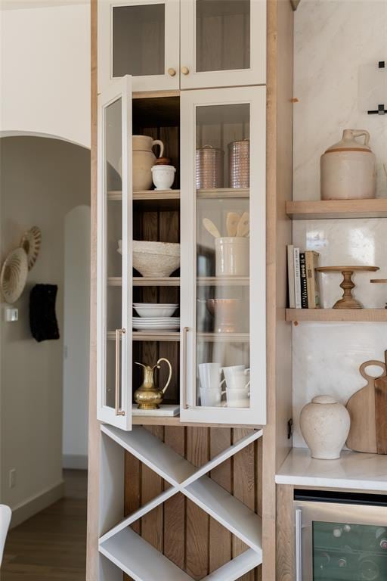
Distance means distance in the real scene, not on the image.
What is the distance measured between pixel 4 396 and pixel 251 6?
294 cm

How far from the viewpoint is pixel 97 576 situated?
2609 mm

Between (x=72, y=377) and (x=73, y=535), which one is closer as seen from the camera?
(x=73, y=535)

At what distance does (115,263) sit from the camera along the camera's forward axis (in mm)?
2547

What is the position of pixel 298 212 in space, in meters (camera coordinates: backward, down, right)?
(-2.74, -0.32, 0.42)

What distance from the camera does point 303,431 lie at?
8.93 ft

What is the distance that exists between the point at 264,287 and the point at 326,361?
2.17 ft

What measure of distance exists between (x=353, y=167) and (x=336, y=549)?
4.75 ft

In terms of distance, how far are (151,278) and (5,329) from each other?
2097 mm

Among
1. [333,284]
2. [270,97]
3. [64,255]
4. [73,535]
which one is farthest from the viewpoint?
[64,255]

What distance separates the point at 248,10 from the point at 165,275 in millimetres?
1022

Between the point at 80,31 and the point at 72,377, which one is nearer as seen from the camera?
the point at 80,31

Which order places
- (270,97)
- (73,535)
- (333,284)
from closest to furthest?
(270,97) < (333,284) < (73,535)

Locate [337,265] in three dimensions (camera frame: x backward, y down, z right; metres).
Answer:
(-2.94, -0.11, 0.62)

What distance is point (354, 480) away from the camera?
2.38 meters

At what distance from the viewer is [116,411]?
2.41m

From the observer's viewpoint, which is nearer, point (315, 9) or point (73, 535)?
point (315, 9)

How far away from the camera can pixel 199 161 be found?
2539 millimetres

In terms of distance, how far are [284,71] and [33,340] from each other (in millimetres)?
2843

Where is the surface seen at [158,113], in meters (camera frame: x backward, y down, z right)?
(-2.74, -0.71, -0.14)

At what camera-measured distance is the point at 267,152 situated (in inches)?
97.5

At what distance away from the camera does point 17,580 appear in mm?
3631

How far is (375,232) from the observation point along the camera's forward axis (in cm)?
290
